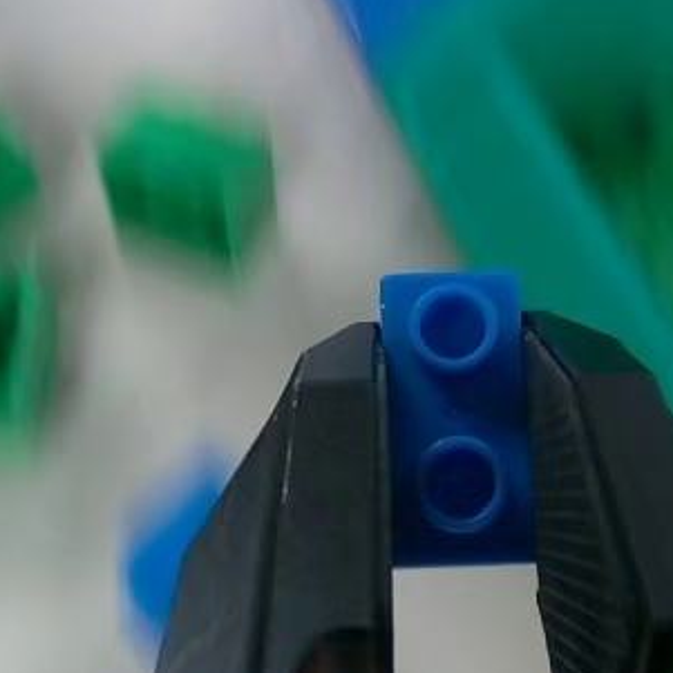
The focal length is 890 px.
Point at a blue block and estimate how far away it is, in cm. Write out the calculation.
Position in the image: (457, 421)
Edge pixels: (449, 273), (466, 563)
Apparent size = sqrt((466 - 449)^2 + (563 - 273)^2) = 290 px
Physical size ≈ 3.0 cm
Distance from the camera = focal length * physical size / apparent size = 890 * 3.0 / 290 = 9.2 cm
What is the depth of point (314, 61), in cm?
25.6
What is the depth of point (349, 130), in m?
0.241
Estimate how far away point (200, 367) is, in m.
0.200
